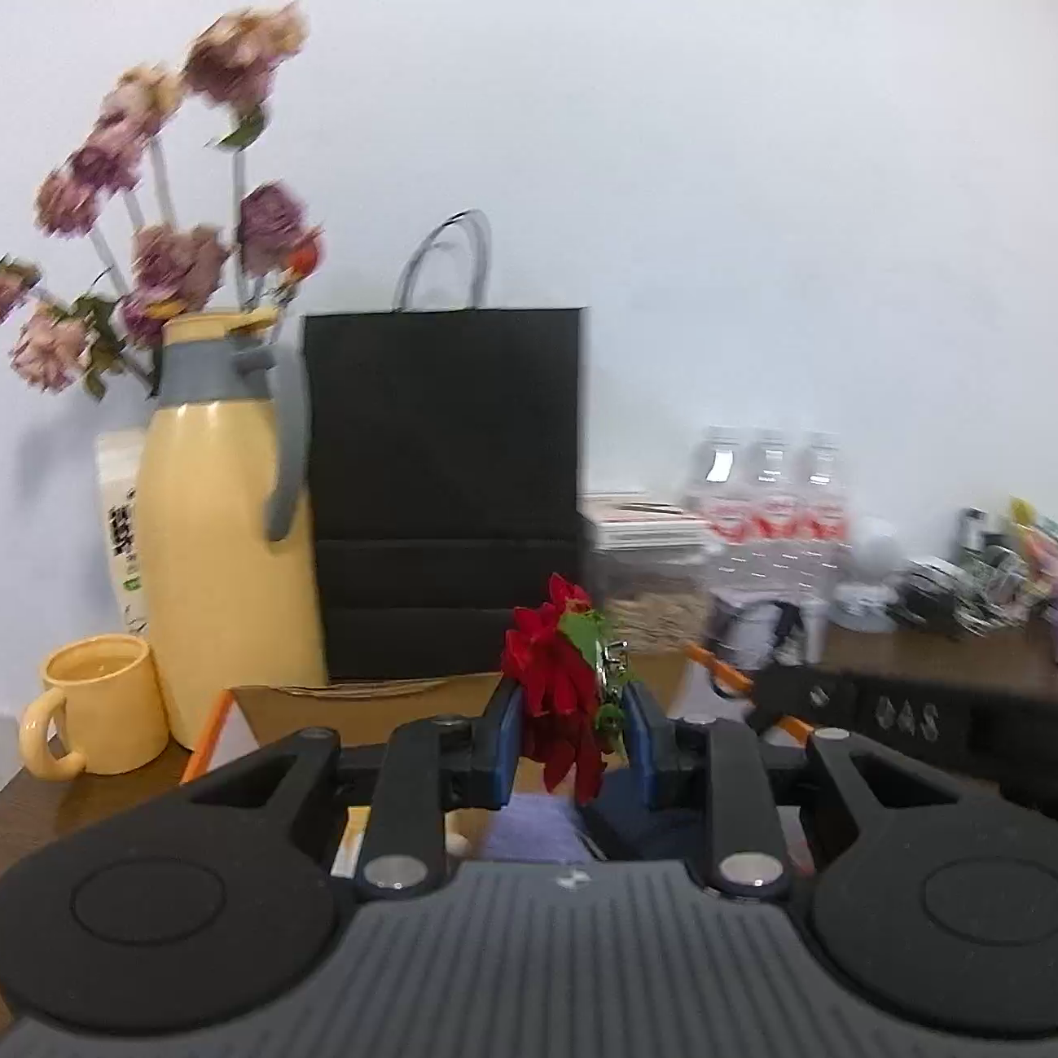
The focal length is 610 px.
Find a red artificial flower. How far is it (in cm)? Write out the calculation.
Location: (559, 676)
Edges: (521, 690), (600, 687)
Size in pixels = √((600 - 521)² + (690 - 687)²) = 79 px
Actual size ≈ 1.7 cm
Depth = focal length · actual size / size in pixels = 610 · 1.7 / 79 = 13.1 cm
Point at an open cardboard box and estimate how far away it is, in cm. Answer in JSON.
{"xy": [352, 700], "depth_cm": 36.1}
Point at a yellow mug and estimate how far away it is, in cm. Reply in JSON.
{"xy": [94, 700], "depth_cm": 30.9}
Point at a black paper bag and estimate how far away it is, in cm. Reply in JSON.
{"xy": [444, 488], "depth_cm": 51.0}
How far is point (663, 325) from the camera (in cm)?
61.4
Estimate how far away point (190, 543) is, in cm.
34.0
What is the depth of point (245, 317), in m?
0.335
